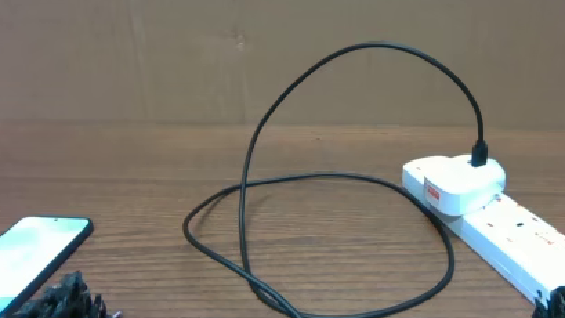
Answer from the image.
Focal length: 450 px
<question>In a sideways sweep starting at the far left edge of the camera view, does the gripper line up with the white power strip after or before its current spot?
A: before
B: after</question>
<answer>B: after</answer>
<question>Going by the picture, should the white power strip be shifted right or left to make it more off-centre?
A: left
B: right</question>
<answer>B: right</answer>
